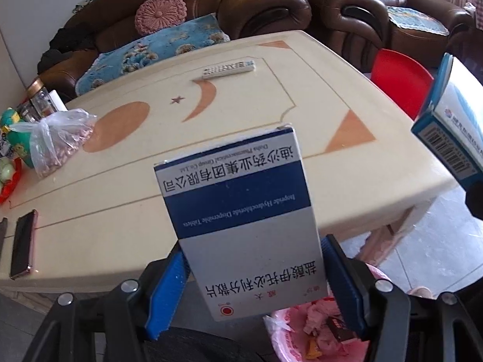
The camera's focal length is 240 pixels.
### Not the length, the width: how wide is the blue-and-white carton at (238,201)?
I'd say 5.9 cm.

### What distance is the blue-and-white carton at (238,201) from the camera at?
It's 9.7 cm away.

